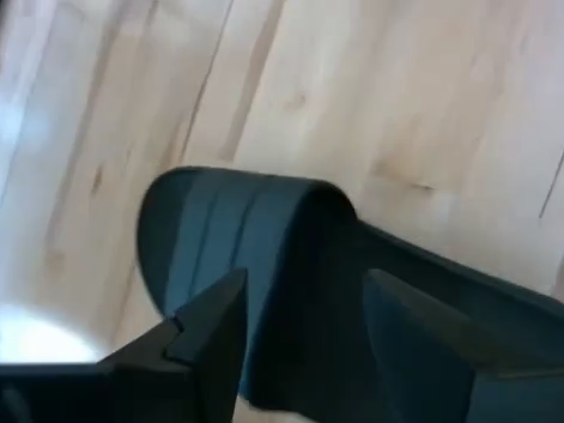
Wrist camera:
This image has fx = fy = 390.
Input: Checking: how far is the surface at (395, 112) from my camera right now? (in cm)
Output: Maybe 19.6 centimetres.
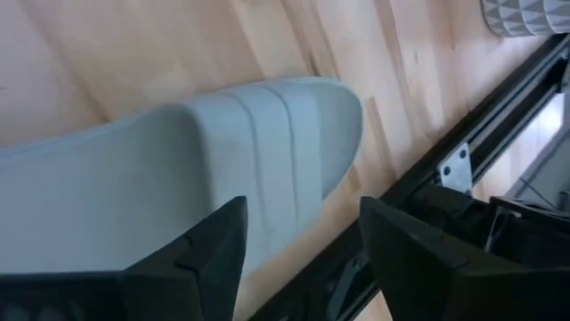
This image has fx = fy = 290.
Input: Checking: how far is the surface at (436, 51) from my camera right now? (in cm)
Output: Maybe 27.5 centimetres.
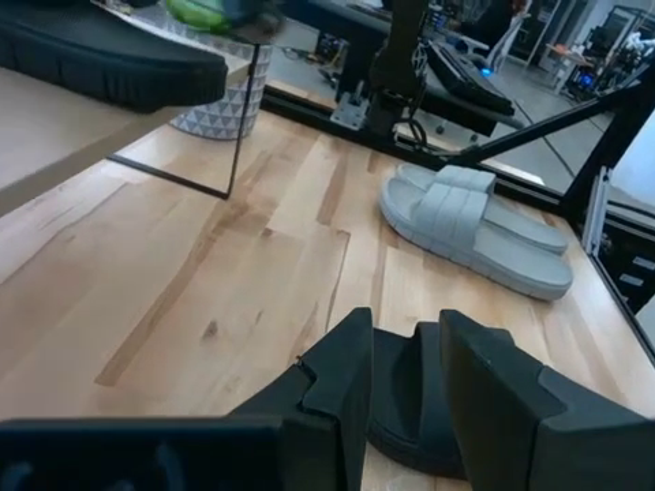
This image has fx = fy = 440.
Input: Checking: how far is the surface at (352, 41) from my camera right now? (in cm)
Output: Maybe 86.9 centimetres.
